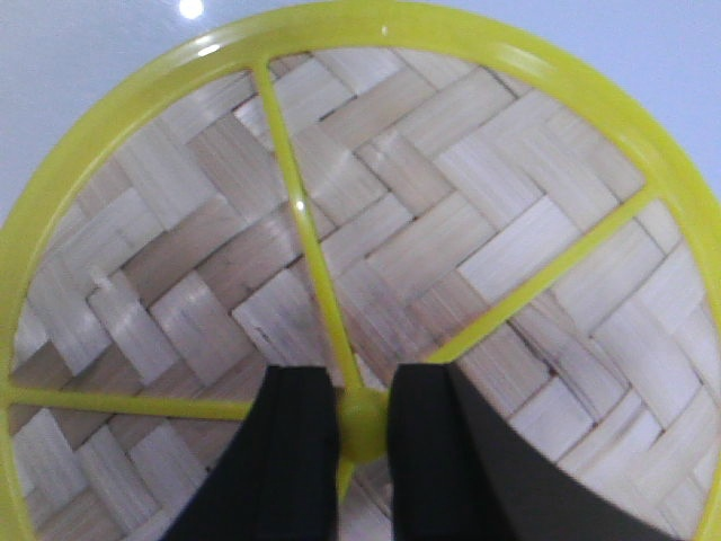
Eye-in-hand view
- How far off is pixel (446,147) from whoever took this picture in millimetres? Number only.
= 177
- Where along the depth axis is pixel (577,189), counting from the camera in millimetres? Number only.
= 177
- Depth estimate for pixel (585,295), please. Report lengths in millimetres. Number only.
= 165
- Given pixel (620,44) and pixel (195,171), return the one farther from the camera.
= pixel (620,44)
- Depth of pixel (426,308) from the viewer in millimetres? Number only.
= 161
